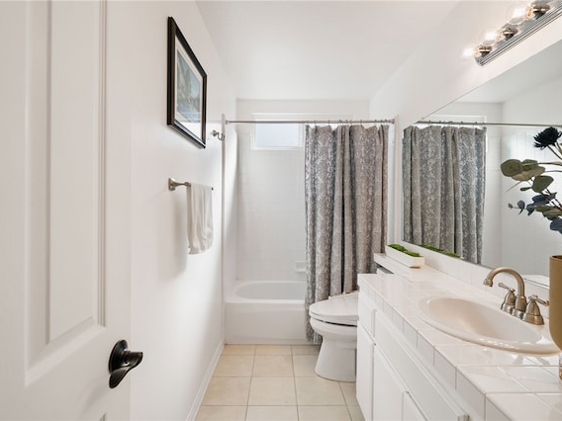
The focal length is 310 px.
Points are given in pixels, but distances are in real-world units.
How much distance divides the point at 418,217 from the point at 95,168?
7.14ft

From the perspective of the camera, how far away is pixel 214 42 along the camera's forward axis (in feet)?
7.31

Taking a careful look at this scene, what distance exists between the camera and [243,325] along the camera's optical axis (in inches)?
109

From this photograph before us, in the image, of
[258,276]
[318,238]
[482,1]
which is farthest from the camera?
[258,276]

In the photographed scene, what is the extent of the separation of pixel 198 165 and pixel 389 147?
70.4 inches

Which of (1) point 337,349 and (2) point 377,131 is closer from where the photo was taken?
(1) point 337,349

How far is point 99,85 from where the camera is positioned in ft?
1.94

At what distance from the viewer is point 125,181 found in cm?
70

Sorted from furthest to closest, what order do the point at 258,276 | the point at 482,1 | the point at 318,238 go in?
1. the point at 258,276
2. the point at 318,238
3. the point at 482,1

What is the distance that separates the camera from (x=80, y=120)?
21.0 inches

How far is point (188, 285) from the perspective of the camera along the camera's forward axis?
67.6 inches

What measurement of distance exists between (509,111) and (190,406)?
7.42 feet

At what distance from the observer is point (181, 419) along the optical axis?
1.60m

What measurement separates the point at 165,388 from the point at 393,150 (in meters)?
2.46

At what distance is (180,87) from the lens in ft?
4.93

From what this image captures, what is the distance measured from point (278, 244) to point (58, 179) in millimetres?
3110

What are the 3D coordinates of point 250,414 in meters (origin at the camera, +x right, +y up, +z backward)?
(-0.18, -1.24, -1.86)

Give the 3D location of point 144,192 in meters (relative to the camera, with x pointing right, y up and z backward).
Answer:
(-0.52, 0.07, -1.16)

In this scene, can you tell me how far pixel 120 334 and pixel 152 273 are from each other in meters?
0.59

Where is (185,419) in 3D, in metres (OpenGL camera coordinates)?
(-0.52, -1.14, -1.66)

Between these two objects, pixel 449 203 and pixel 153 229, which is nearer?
pixel 153 229

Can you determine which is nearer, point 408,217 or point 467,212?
point 467,212

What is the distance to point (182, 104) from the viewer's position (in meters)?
1.54
